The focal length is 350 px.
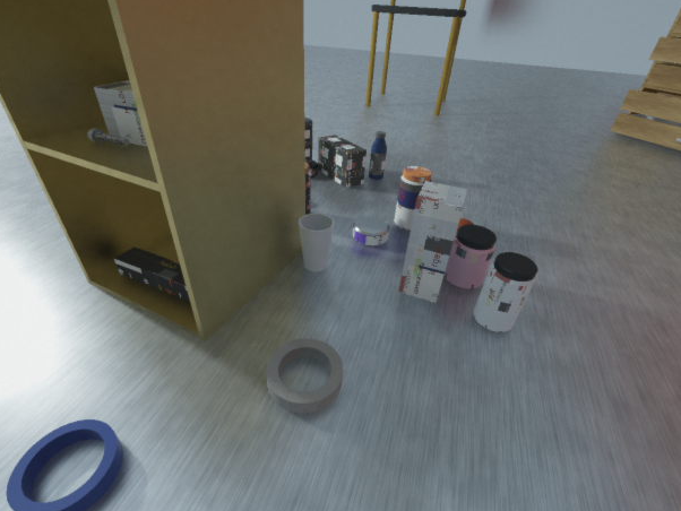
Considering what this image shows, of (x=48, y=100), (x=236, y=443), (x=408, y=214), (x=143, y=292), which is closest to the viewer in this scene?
(x=236, y=443)

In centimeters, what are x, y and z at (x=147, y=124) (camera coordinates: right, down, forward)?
(-20.0, -13.6, 36.3)

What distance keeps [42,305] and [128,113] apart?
0.381 m

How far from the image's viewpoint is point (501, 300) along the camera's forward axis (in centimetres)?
56.3

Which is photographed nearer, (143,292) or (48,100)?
(48,100)

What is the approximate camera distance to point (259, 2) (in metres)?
0.450

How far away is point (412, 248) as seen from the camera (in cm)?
61.5

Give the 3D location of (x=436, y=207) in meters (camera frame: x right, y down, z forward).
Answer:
(0.153, -0.077, 0.559)

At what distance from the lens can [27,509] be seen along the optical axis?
34.5cm

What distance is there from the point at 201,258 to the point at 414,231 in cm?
34.2

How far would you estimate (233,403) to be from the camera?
474mm

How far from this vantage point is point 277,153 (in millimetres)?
582

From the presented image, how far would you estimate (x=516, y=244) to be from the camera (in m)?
0.844

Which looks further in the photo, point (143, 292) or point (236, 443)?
point (143, 292)

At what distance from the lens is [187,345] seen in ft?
1.802

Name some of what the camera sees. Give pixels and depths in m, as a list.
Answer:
- jar (410,195): 0.817 m
- box (431,239): 0.592 m
- bottle (378,156): 1.080 m

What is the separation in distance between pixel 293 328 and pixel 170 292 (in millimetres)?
236

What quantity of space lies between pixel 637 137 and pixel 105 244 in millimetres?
2139
